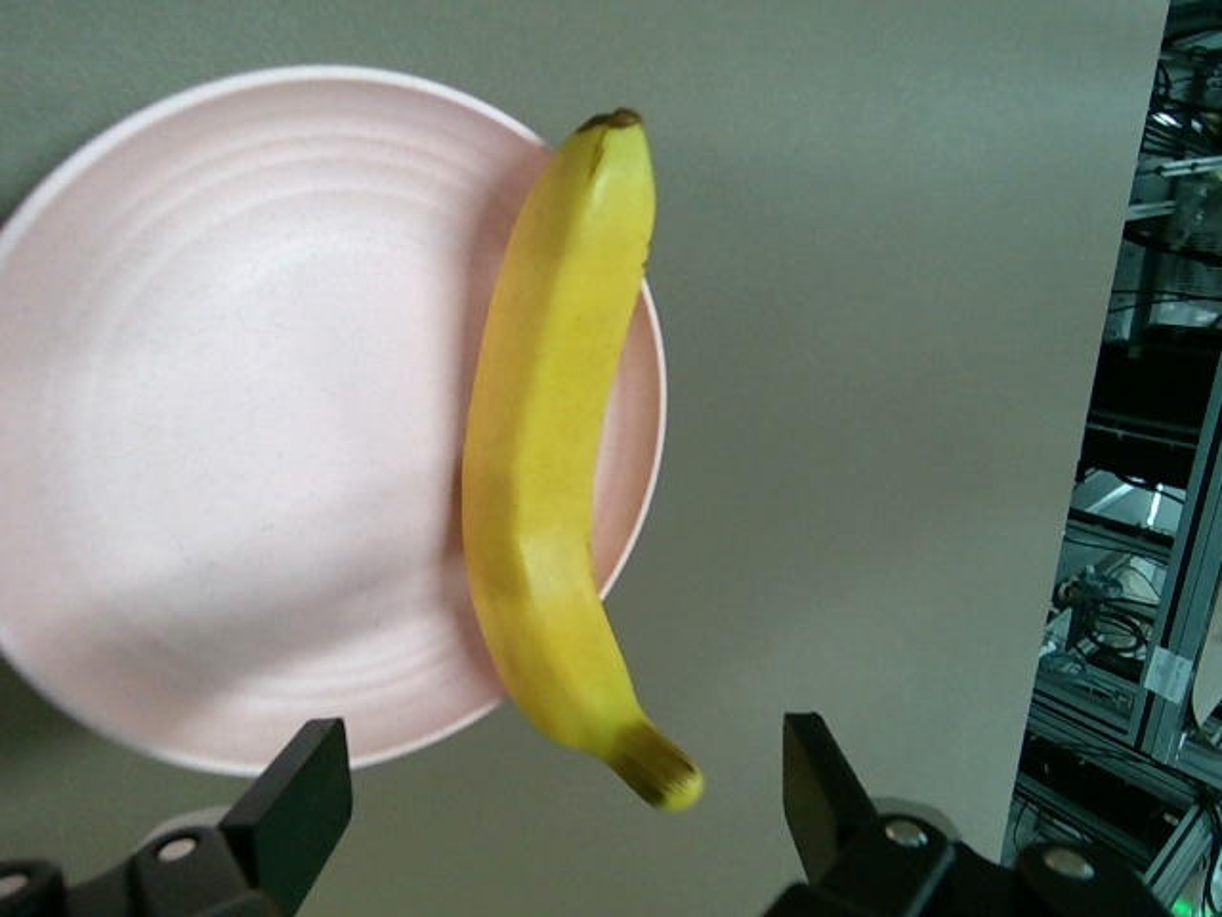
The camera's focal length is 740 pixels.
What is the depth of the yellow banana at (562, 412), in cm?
20.8
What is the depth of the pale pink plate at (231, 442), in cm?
19.2
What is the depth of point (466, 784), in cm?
27.9
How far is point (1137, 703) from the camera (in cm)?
110.4
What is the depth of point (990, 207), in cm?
40.1
